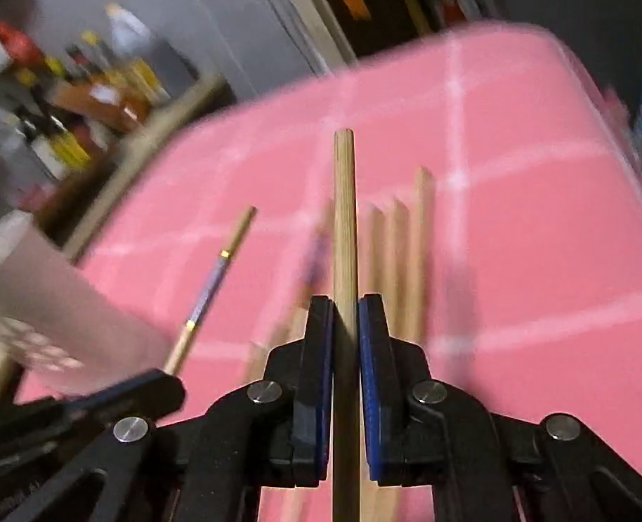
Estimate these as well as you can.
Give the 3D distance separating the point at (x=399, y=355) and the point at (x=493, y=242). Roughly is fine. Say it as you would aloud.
Thirteen centimetres.
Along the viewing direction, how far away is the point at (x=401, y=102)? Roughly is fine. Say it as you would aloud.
Thirty-two centimetres.
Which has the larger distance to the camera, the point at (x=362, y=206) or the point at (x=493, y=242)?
The point at (x=362, y=206).
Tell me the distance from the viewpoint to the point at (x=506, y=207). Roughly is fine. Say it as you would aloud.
Twenty-one centimetres.
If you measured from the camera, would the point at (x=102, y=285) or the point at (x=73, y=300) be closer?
The point at (x=73, y=300).
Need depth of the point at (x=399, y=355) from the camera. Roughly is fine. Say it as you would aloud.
Ten centimetres.
